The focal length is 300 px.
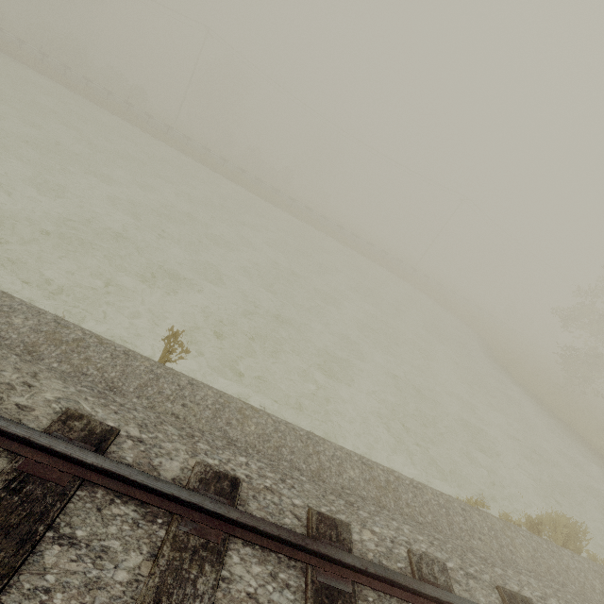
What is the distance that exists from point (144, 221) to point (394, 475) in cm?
1164

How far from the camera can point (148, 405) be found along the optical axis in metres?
3.78

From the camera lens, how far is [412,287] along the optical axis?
30.2m

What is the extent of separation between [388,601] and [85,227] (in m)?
10.7

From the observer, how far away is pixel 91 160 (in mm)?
14211

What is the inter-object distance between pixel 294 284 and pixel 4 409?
1157cm

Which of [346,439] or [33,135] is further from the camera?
[33,135]

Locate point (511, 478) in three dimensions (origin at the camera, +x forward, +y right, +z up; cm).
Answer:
(876, 609, -510)

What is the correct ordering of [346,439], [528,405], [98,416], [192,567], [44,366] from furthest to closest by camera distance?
[528,405]
[346,439]
[44,366]
[98,416]
[192,567]

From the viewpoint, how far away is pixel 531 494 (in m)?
8.52

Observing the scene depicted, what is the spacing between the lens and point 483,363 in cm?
1794

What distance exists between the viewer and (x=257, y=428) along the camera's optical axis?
4340 mm

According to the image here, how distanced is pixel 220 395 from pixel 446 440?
744cm

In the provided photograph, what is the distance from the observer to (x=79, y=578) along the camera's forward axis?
2172 mm

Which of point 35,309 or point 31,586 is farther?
point 35,309

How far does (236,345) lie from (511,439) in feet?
34.5

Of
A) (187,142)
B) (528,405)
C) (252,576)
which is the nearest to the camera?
(252,576)

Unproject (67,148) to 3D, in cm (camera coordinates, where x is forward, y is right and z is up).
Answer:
(1400, -1087, 711)

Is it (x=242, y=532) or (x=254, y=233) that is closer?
(x=242, y=532)

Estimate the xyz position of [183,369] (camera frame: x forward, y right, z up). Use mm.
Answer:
(6188, -2427, -1383)

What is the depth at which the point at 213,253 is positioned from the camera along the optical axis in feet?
40.6
